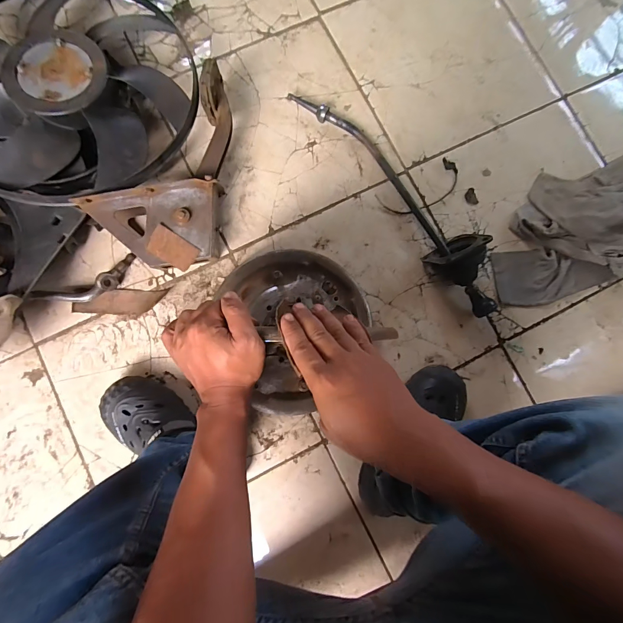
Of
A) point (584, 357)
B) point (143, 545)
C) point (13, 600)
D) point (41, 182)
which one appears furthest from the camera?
point (584, 357)

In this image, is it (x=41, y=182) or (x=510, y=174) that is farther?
(x=510, y=174)

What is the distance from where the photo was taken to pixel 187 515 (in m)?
0.261

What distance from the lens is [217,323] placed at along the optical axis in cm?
32.4

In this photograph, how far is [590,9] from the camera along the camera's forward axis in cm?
73.1

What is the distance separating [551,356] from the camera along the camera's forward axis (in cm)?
65.8

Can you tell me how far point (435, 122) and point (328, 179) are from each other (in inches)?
10.11

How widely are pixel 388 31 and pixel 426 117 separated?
0.654 ft

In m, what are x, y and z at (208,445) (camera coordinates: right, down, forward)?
(-0.088, 0.115, 0.292)

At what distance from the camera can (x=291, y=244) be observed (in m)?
0.676

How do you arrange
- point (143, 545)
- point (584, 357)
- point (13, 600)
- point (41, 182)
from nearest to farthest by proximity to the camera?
point (13, 600)
point (143, 545)
point (41, 182)
point (584, 357)

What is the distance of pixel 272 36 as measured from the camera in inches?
27.76

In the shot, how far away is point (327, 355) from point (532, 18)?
0.908m

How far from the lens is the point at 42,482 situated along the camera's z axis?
1.963 feet

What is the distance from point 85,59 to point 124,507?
27.65 inches

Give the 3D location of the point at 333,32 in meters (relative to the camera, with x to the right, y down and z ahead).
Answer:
(0.046, -0.580, 0.707)

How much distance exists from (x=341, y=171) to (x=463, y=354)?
44.2 centimetres

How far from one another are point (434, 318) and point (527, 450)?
1.247 ft

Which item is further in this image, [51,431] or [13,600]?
[51,431]

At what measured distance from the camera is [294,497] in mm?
617

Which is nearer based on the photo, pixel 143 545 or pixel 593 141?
pixel 143 545

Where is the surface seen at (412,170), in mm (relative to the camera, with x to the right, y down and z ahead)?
(208, -290, 701)

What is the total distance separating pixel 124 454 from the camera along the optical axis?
612 mm
